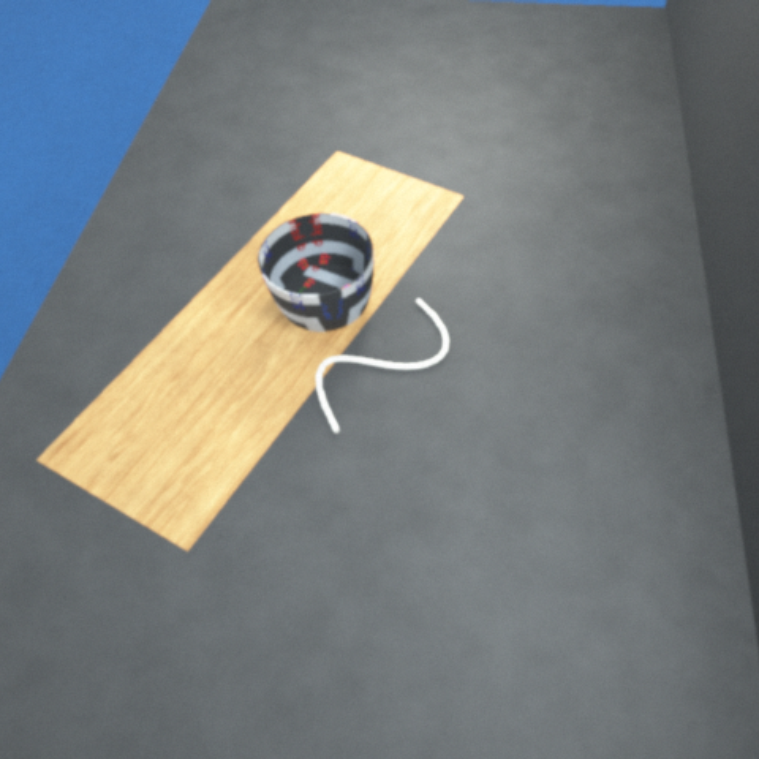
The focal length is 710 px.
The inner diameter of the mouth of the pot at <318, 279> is 0.142 m.
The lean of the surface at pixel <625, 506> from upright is 90°.
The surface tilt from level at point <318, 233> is 84°.
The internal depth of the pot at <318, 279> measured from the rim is 0.081 m.
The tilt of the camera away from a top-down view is 35°.
